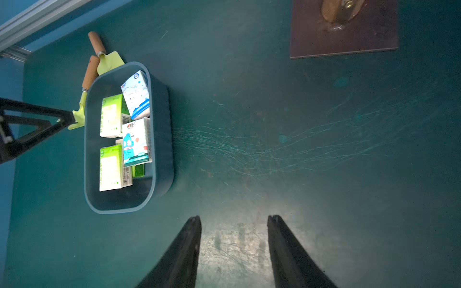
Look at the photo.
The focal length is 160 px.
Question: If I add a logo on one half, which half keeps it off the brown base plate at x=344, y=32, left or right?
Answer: left

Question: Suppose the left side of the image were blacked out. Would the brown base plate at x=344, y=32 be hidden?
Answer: no

